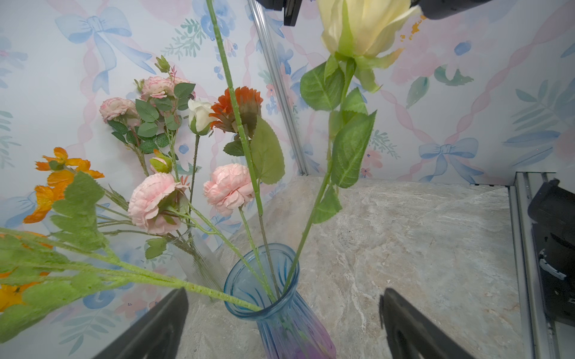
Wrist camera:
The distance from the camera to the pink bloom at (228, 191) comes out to 0.27m.
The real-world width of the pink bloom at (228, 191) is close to 0.06m.
